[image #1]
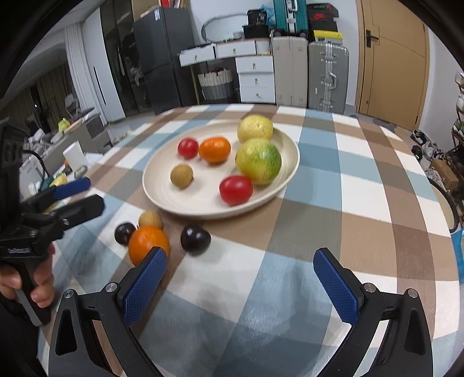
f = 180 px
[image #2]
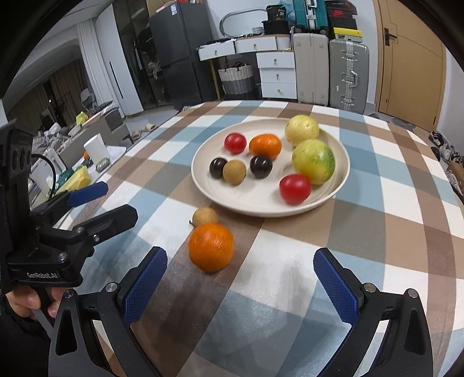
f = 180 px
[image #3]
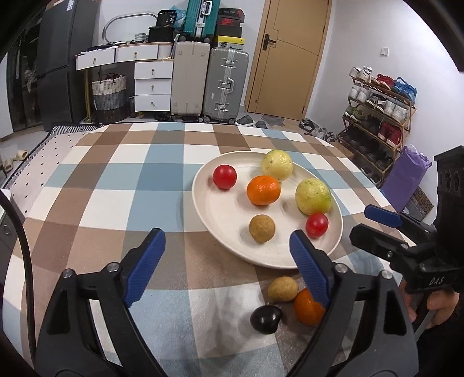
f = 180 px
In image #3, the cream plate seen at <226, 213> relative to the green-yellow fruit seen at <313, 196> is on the left.
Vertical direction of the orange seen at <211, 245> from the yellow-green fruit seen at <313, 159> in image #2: down
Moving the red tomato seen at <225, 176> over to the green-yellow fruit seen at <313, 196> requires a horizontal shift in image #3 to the right.
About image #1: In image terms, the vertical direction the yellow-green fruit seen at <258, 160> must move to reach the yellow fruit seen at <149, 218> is down.
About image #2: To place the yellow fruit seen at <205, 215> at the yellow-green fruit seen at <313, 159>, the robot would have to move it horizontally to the right in the image.
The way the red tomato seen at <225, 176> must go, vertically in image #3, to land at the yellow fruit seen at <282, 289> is down.
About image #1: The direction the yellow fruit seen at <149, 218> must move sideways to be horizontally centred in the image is right.
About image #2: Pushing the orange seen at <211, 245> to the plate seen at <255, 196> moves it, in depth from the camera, farther
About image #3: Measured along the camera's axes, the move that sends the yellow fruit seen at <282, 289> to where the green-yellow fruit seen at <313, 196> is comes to 6 centimeters to the right, 8 centimeters up and 8 centimeters forward.
